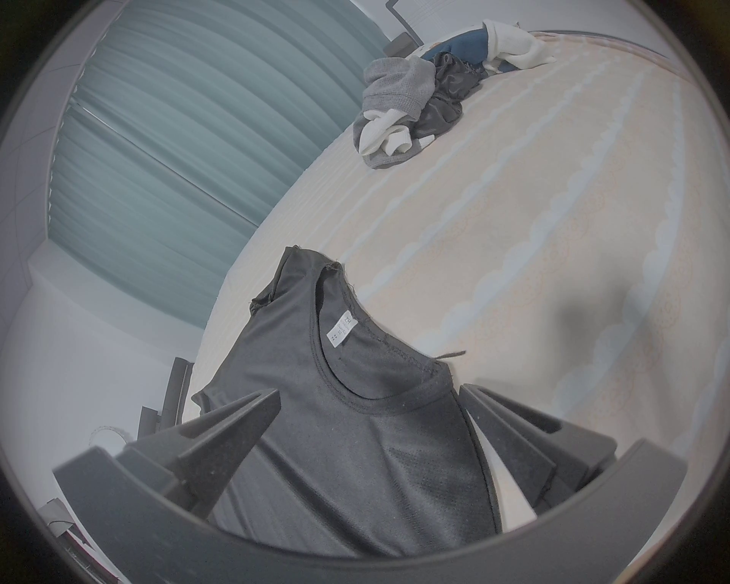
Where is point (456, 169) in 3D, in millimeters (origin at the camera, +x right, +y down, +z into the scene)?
(98, -132, 178)

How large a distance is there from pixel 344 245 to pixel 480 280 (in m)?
0.18

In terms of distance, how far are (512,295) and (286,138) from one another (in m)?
1.57

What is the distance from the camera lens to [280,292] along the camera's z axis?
1.035ft

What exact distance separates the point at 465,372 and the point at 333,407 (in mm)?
105

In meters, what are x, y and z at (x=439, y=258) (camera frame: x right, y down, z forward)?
(0.058, -0.026, 0.147)

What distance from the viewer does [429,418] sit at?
9.7 cm

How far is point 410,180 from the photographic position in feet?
0.73

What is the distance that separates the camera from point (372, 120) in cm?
25.2

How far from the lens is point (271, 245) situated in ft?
1.82

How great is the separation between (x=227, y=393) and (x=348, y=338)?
0.32 m

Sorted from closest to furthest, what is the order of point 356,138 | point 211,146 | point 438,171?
point 438,171 < point 356,138 < point 211,146

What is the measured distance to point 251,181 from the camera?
1.22 meters

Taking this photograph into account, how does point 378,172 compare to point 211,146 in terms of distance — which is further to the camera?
point 211,146

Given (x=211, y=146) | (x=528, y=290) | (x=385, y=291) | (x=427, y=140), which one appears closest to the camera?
(x=528, y=290)

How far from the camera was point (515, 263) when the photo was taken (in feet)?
0.34

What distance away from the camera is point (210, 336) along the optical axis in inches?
27.57

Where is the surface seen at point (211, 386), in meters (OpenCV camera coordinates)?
(-0.391, 0.241, 0.393)

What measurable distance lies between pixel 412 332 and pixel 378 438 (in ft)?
0.24

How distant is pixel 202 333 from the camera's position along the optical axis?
2031mm

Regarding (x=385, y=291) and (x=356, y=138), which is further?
(x=356, y=138)

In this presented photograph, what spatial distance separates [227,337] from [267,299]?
0.857 ft

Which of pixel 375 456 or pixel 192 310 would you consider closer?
pixel 375 456
